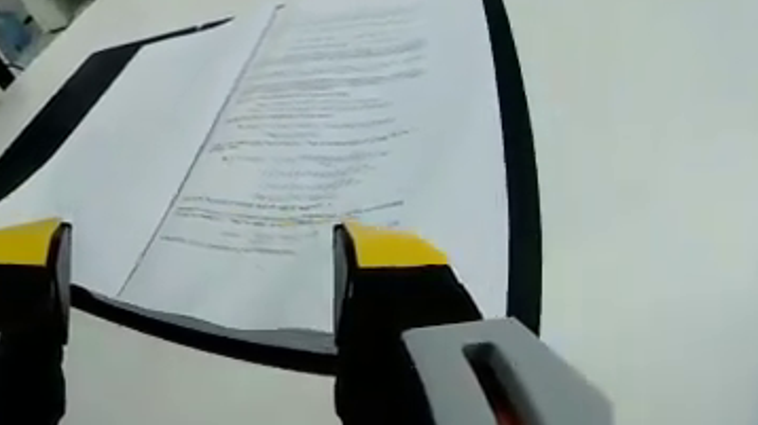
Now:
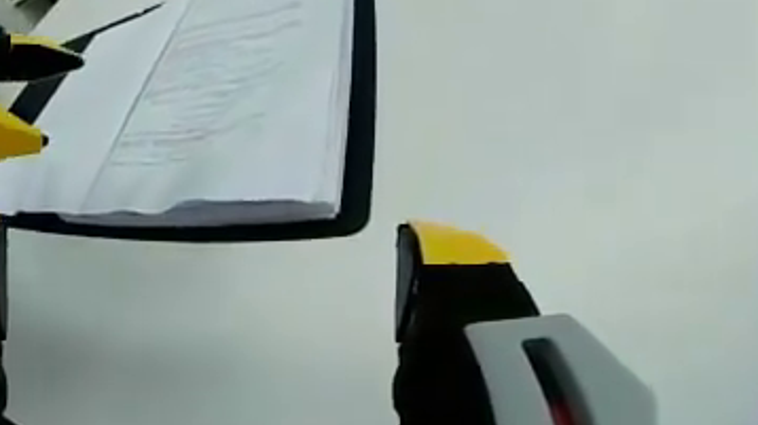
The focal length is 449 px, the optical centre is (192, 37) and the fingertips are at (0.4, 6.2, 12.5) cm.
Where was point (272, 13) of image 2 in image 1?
[386, 49]
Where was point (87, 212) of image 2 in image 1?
[137, 296]
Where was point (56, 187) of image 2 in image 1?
[91, 245]
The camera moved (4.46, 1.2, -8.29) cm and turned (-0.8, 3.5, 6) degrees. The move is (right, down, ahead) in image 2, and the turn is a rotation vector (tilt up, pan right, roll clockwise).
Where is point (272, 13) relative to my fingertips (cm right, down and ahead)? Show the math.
Same point in image 1: (386, 49)
Lens distortion: too large to triangulate
Depth by eye ≈ 37.0 cm
Right of the camera = (x − centre x) × depth ÷ focal length = (272 − 192) × 37.0 ÷ 449 = 6.6 cm
Down from the camera = (y − centre y) × depth ÷ focal length = (13 − 37) × 37.0 ÷ 449 = -2.0 cm
Offset = (right, down, depth) − fingertips = (6.6, -2.0, 37.0) − (0.4, 6.2, 12.5) = (6.2, -8.2, 24.5) cm
Would the fingertips close on that exact spot? no
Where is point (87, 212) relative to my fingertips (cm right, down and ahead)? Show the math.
Same point in image 1: (137, 296)
Lens distortion: too large to triangulate
Depth by eye ≈ 29.0 cm
Right of the camera ≈ -7.3 cm
Down from the camera ≈ 12.2 cm
Offset = (right, down, depth) − fingertips = (-7.3, 12.2, 29.0) − (0.4, 6.2, 12.5) = (-7.7, 6.0, 16.5) cm
Would the fingertips close on that exact spot? no
